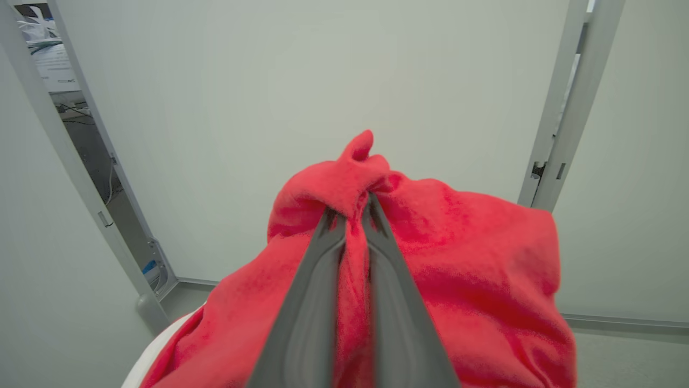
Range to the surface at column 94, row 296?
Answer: ~47.2 cm.
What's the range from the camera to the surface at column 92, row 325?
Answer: ~46.8 cm.
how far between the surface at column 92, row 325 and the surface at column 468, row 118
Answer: ~80.1 cm.
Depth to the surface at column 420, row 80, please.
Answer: ~46.5 cm.
